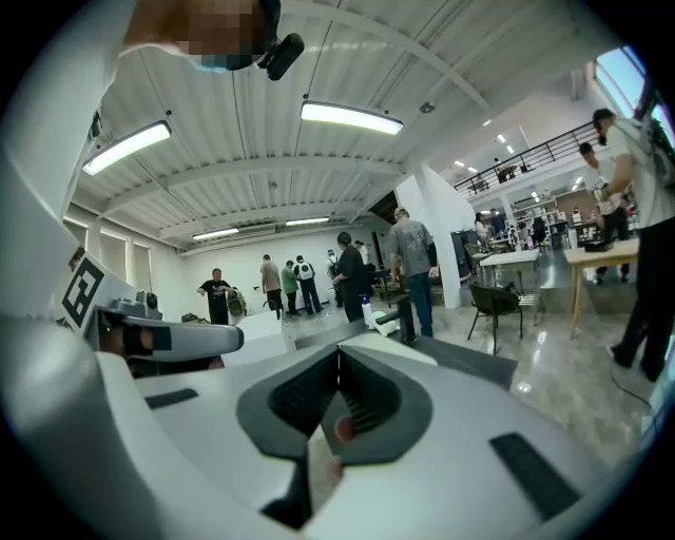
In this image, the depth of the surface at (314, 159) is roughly 2.1m.
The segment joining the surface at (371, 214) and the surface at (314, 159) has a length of 3.2m.
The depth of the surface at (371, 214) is 5.0m.
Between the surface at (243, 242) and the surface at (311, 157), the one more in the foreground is the surface at (311, 157).
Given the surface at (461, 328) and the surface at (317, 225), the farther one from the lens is the surface at (317, 225).
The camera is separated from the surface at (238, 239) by 4.2m.
